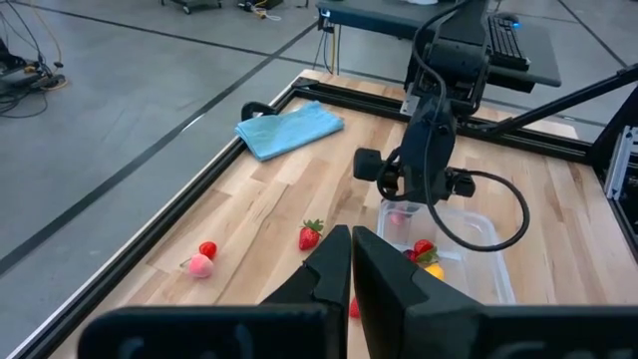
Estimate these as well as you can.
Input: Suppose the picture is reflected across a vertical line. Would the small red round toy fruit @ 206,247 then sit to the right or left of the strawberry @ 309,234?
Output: Right
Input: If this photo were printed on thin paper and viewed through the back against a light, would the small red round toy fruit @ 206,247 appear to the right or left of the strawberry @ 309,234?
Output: Right
